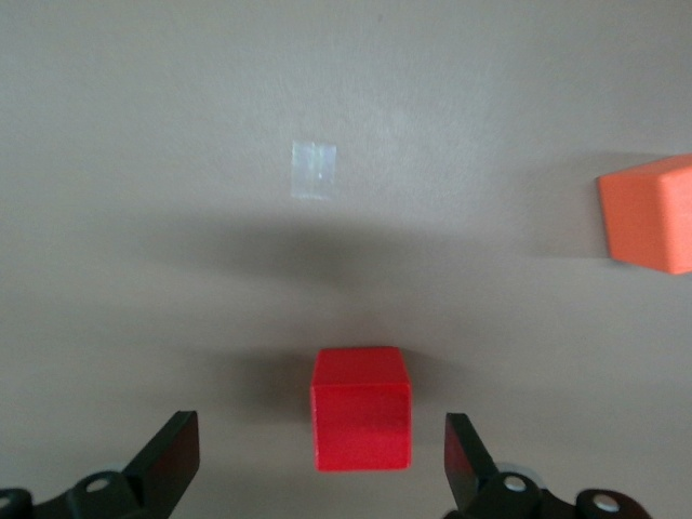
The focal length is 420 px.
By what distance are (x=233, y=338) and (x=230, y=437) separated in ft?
0.204

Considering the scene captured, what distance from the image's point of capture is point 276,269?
0.233 m

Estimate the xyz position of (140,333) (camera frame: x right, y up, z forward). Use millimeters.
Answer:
(-119, -40, 237)

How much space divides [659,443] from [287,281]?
0.249 meters

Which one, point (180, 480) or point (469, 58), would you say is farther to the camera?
point (469, 58)

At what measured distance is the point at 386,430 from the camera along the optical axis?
20.3 centimetres

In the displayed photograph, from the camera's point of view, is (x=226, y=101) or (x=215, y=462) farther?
(x=215, y=462)

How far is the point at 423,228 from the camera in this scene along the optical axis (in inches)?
9.06

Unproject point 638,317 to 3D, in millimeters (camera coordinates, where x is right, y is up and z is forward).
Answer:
(169, -31, 242)

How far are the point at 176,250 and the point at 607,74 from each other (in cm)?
24.8

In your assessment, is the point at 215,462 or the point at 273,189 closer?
the point at 273,189

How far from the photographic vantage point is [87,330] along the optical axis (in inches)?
9.31

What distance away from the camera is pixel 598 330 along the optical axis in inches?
9.57

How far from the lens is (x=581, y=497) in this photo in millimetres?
99

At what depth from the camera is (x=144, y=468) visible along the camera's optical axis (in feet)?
0.373

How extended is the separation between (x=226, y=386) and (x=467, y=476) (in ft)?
0.537

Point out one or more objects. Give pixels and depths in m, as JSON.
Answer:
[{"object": "red cube", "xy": [361, 409], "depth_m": 0.201}]

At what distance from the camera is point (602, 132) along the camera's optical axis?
0.223m
